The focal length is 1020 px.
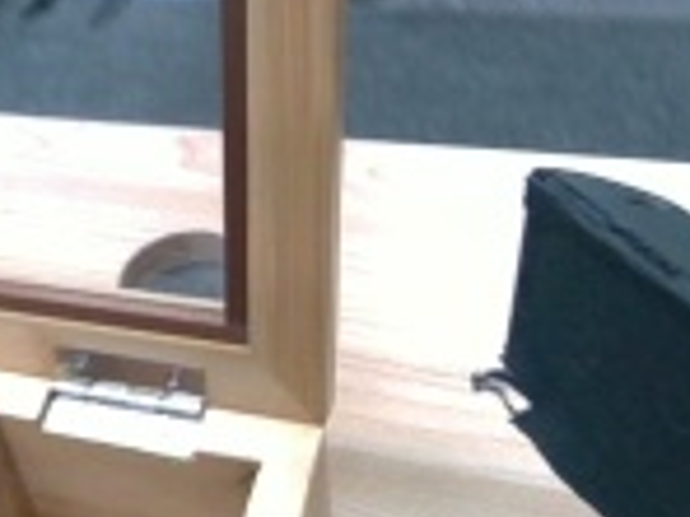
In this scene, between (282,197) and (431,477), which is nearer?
(282,197)

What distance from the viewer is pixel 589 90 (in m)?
1.504

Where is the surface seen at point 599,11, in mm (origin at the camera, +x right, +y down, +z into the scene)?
(371, -376, 1634)

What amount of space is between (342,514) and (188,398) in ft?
0.271

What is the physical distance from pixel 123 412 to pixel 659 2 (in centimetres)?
155.3

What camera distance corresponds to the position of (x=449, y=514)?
1.001 feet

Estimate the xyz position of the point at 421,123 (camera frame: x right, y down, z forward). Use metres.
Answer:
(0.100, -0.190, 1.473)

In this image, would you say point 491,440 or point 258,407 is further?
point 491,440

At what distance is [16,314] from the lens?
0.795 feet

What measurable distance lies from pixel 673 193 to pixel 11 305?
0.810 feet

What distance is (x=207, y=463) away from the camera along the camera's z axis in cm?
23.6

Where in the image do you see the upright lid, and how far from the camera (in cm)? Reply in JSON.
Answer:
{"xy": [291, 6], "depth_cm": 20.6}

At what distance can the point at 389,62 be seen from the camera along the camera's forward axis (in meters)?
1.573

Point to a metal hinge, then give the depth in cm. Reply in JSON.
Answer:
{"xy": [123, 384], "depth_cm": 24.4}

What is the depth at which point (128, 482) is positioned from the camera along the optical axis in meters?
0.250

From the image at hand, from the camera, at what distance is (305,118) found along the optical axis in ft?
0.702

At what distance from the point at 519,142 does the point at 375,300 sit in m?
1.106

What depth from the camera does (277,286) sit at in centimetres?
22.8

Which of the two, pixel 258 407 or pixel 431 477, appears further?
pixel 431 477
